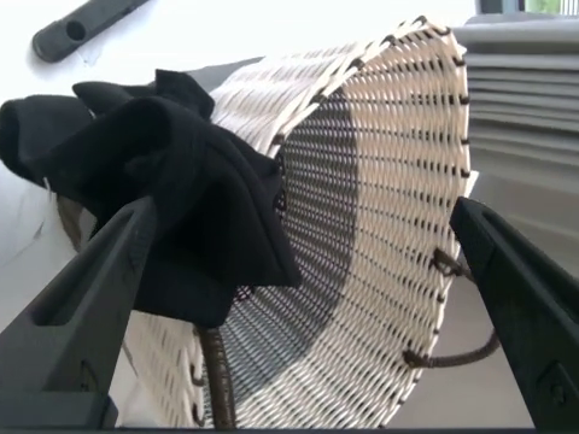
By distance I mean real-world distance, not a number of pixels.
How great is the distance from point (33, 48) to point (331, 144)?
430 millimetres

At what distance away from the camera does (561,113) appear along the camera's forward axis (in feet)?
2.769

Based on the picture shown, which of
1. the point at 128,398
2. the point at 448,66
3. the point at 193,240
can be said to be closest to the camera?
the point at 193,240

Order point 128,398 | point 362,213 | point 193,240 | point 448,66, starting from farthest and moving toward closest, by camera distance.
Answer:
1. point 128,398
2. point 362,213
3. point 448,66
4. point 193,240

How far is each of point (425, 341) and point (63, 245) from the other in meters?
0.561

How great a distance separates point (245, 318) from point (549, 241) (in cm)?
96.6

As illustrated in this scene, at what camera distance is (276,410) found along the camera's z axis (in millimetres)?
504

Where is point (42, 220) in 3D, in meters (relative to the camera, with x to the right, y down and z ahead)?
(-0.386, 0.005, 0.588)

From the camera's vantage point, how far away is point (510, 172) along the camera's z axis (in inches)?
40.96

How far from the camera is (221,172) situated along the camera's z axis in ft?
0.627

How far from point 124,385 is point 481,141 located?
3.346 ft

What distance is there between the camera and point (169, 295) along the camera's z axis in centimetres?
20.1

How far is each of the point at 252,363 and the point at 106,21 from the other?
533 mm

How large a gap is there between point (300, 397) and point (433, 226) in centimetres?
27.8

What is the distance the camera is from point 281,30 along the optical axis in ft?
2.463

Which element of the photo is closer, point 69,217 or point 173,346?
point 173,346

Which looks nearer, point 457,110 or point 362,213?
point 457,110

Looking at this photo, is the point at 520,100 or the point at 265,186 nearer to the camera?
the point at 265,186

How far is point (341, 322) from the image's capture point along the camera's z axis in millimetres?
547

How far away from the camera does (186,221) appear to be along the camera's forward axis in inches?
8.06

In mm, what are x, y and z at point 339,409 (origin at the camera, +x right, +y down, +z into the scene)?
(62, 239, 484)

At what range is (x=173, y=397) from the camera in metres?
0.272

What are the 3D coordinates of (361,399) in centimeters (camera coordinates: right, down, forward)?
(8.8, 22.5, 48.2)
